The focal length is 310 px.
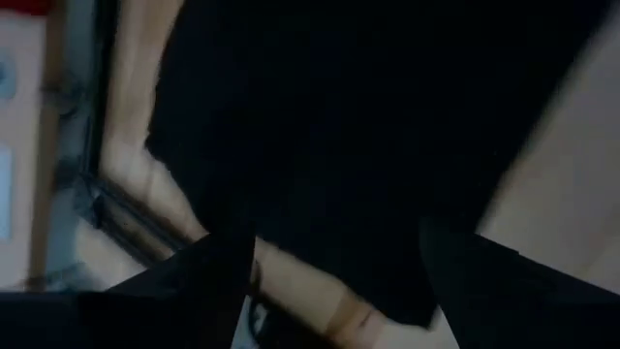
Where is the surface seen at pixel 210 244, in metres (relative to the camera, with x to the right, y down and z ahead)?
(-0.026, 0.017, 0.081)

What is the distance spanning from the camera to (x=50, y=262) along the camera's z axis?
0.528 m

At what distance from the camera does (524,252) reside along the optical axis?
0.230 m

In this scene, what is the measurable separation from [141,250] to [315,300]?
0.251m

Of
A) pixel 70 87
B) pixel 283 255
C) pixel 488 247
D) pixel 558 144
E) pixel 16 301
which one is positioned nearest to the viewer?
pixel 16 301

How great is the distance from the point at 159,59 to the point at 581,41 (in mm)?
385

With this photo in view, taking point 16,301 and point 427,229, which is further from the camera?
point 427,229

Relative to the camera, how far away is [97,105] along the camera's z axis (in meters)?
0.406

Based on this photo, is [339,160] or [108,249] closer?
[339,160]

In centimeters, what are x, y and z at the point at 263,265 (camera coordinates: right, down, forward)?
(-5.3, 9.4, 33.9)

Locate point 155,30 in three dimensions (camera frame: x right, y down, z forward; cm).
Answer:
(-17.9, -16.8, 35.5)

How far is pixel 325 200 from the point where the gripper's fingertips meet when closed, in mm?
163

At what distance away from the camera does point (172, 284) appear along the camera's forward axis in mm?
61

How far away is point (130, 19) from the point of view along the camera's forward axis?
371 millimetres

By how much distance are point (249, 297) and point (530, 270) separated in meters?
0.304

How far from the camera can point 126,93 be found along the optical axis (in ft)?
1.293

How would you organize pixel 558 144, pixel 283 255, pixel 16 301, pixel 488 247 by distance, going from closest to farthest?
pixel 16 301 → pixel 488 247 → pixel 558 144 → pixel 283 255

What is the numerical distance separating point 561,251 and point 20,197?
26.95 inches

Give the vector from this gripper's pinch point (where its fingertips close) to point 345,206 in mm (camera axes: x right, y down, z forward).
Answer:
(18, 5, 155)

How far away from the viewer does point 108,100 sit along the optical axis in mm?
412

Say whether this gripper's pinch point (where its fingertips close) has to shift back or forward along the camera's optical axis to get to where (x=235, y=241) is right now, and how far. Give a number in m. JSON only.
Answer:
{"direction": "back", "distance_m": 0.024}

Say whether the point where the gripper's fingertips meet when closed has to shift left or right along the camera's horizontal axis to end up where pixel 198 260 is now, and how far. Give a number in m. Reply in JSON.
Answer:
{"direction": "left", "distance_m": 0.036}

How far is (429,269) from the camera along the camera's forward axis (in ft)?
0.329

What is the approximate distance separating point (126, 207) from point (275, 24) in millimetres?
312

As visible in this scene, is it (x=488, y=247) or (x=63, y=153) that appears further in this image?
(x=63, y=153)

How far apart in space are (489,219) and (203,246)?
227 mm

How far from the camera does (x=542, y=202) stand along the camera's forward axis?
0.724ft
